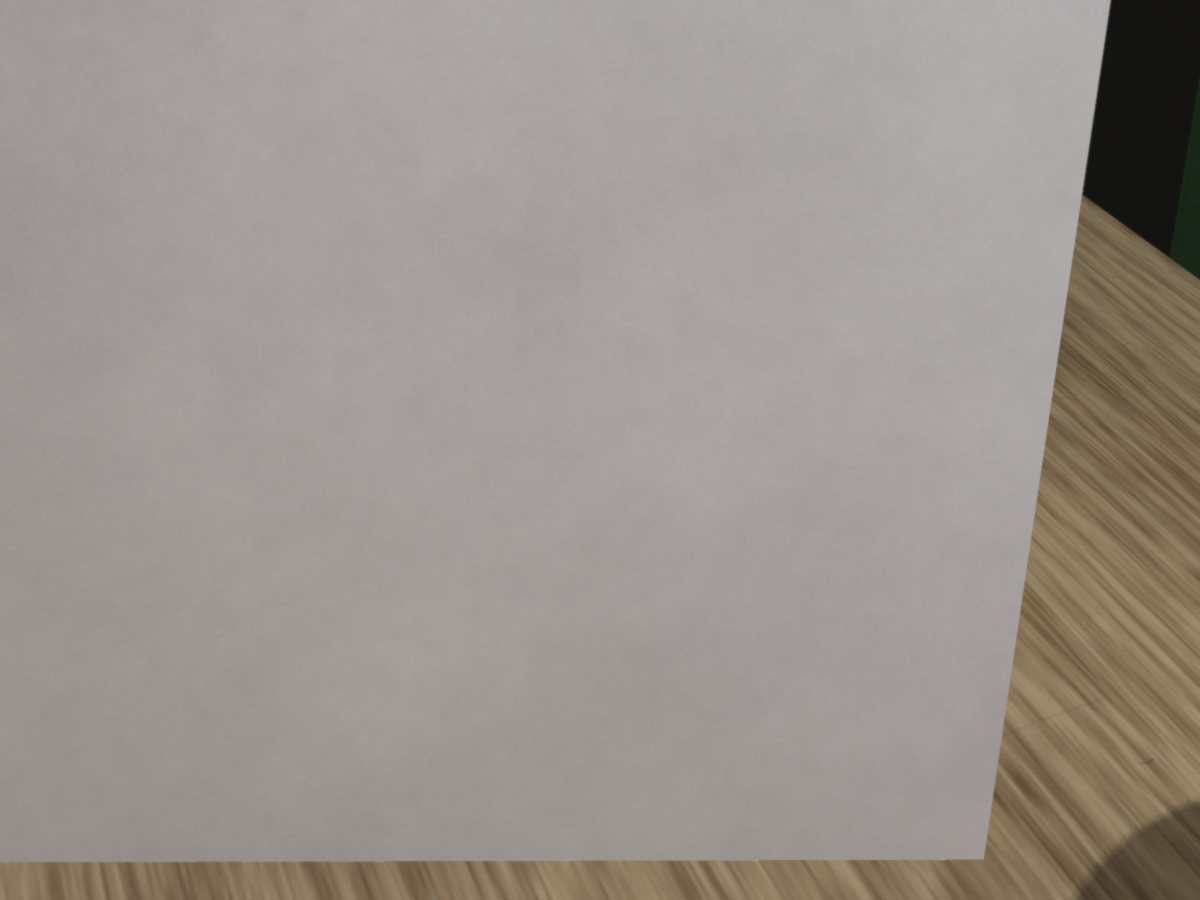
Query: Compute the depth of point (1022,265) in camera coordinates. Use cm.
Result: Approximately 41.6 cm.
Query: Compute the depth of point (54,429) in camera coordinates. Use cm.
Result: Approximately 41.7 cm.
Query: Compute the depth of point (762,579) in camera coordinates. Use cm.
Result: Approximately 44.1 cm.
Query: Compute the depth of point (781,143) in camera coordinates. Use cm.
Result: Approximately 40.3 cm.
